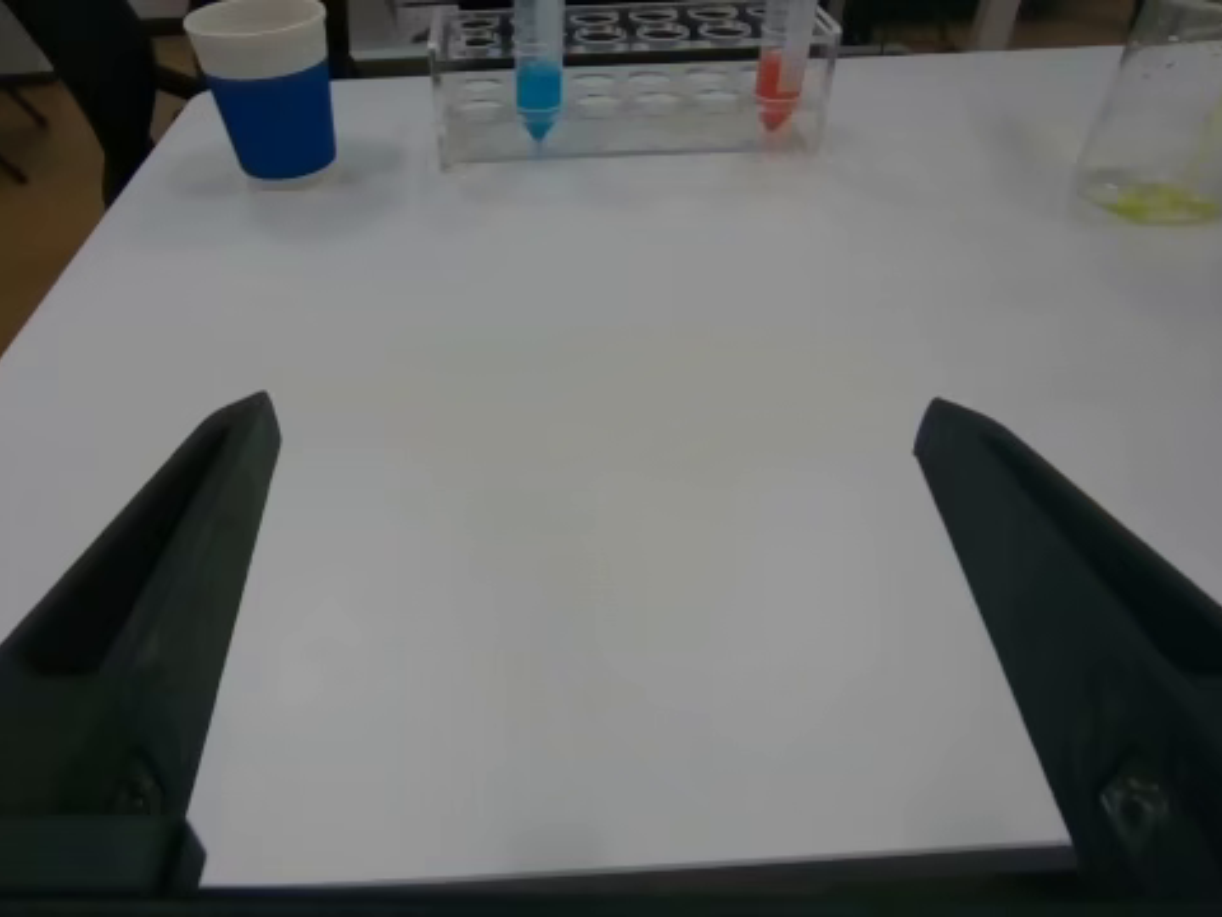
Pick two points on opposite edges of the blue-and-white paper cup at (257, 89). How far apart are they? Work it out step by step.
True size ≈ 6.5 cm
Endpoints: (212, 93), (329, 84)
Size in pixels = sqrt((329 - 212)^2 + (93 - 84)^2) = 117 px
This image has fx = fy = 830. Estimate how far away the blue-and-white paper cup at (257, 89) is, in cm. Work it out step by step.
Depth = focal length * true size / size in pixels = 830 * 6.5 / 117 = 46.1 cm
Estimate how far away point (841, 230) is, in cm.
44.2
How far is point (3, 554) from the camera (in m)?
0.298
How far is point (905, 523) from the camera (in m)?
0.293
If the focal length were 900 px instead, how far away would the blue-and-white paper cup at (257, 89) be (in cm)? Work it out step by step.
Depth = focal length * true size / size in pixels = 900 * 6.5 / 117 = 50.0 cm
